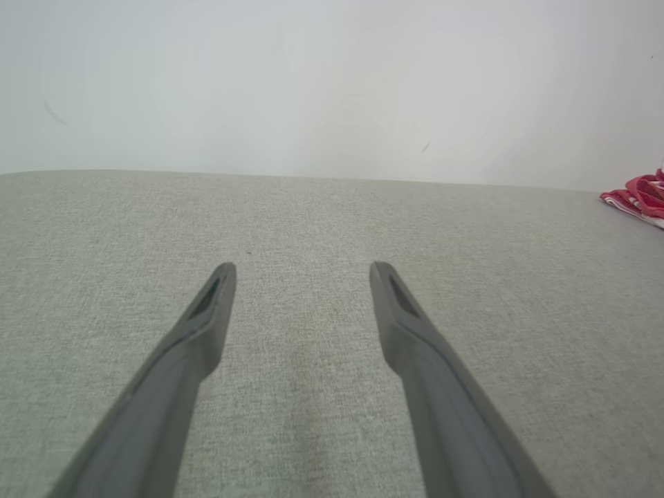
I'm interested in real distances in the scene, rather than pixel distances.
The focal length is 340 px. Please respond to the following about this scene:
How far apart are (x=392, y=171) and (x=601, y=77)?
36.8cm

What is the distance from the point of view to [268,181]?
13.47 inches

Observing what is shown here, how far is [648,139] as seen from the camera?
65.3 cm

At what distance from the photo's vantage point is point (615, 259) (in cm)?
29.8

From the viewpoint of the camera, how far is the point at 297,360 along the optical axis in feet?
0.53

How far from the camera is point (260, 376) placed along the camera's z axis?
153 millimetres

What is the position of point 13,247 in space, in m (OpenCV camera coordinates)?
(-0.212, 0.000, 0.199)

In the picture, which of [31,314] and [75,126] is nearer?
[31,314]

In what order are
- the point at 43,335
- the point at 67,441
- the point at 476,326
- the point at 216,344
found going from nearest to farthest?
1. the point at 216,344
2. the point at 67,441
3. the point at 43,335
4. the point at 476,326

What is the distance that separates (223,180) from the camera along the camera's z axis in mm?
331

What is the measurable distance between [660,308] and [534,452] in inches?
7.03

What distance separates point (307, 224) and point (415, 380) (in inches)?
7.91

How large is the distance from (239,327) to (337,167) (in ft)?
1.35

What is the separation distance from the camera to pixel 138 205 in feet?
0.84

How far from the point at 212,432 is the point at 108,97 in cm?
46.4

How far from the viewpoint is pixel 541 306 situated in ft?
0.74

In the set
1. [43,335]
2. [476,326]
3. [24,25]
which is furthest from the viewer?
[24,25]

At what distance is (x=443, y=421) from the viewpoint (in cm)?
6.1

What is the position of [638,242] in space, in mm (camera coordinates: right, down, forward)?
(291, -6, 339)

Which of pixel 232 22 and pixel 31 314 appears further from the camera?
pixel 232 22

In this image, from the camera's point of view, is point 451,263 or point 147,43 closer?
point 451,263

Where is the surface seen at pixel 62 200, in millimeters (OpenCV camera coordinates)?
(-224, -40, 254)

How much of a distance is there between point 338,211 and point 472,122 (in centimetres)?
38.2
